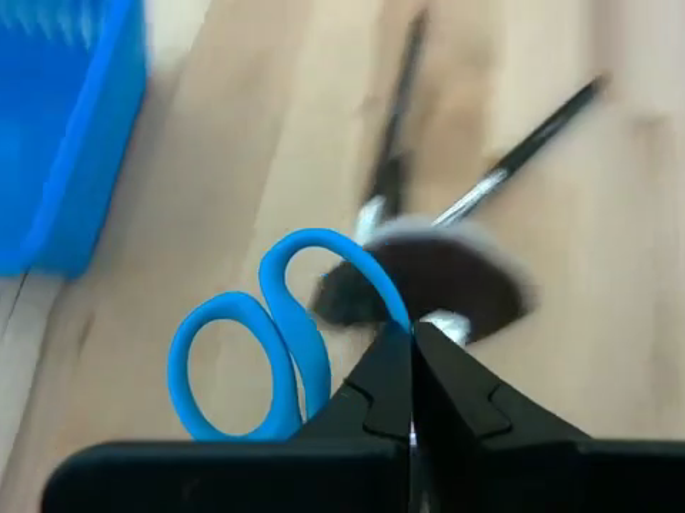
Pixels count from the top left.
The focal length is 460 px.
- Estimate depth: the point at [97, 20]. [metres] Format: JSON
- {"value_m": 0.171}
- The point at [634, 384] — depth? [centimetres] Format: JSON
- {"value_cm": 17.8}
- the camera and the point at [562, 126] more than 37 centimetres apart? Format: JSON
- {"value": false}
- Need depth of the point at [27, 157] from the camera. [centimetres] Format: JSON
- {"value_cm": 17.3}
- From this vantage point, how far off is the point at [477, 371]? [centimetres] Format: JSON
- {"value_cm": 7.8}
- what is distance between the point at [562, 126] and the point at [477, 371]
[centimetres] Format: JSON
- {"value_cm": 17.5}
